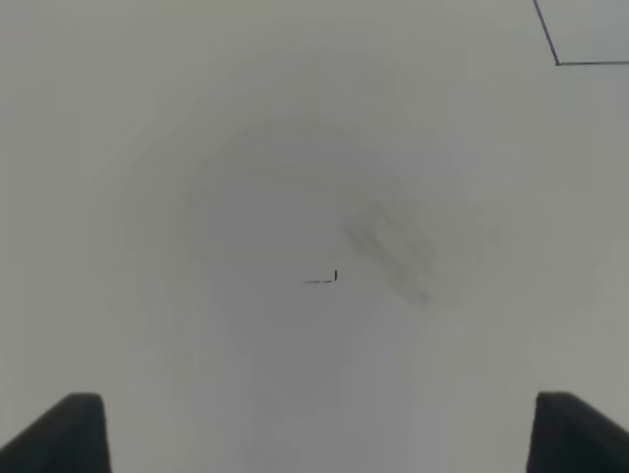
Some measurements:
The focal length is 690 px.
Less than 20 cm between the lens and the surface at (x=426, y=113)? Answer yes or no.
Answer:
No.
